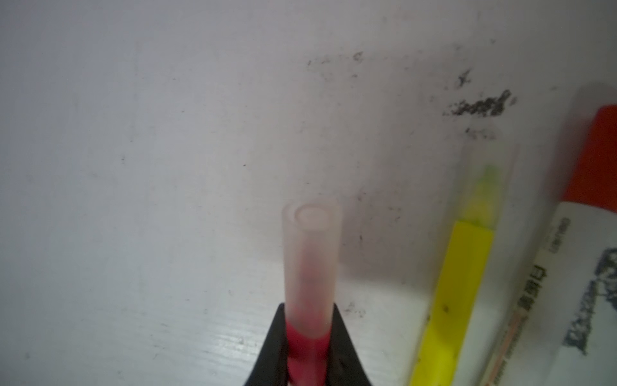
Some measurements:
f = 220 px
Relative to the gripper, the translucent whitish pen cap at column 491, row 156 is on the right.
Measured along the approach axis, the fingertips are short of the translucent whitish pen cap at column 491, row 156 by 0.03 m.
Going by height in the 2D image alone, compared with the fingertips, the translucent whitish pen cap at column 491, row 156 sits higher.
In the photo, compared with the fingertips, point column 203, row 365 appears lower.
